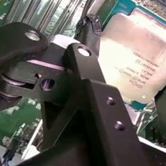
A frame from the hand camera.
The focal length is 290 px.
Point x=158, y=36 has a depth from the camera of 14.0cm.
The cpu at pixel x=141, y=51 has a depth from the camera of 14.4cm.
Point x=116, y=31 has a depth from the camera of 14.0cm.
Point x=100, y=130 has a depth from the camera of 7.6cm.
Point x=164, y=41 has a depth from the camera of 14.1cm.
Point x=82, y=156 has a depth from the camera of 7.5cm.
